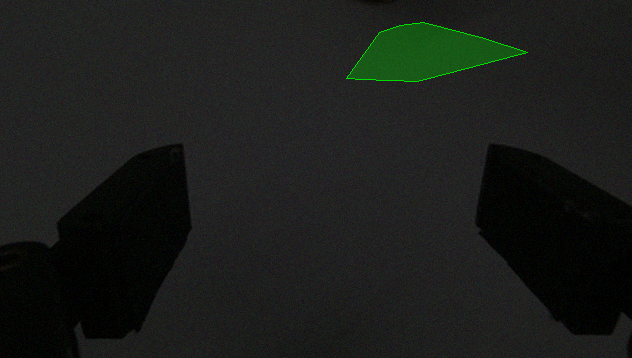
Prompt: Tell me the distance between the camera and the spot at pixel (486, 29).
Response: The depth is 28.3 cm.

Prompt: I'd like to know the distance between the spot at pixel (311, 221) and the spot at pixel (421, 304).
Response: Close to 5.8 cm.

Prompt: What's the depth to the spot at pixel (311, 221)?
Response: 17.5 cm.

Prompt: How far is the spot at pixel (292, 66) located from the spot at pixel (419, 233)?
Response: Best guess: 13.2 cm.

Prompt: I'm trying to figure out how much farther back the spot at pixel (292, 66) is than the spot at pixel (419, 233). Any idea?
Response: Roughly 6.5 cm farther from the camera.

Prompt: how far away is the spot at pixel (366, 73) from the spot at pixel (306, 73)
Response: Approximately 3.8 cm.

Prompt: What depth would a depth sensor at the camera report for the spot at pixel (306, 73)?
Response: Its depth is about 23.7 cm.

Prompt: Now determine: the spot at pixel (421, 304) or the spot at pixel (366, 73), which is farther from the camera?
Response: The spot at pixel (366, 73) is more distant.

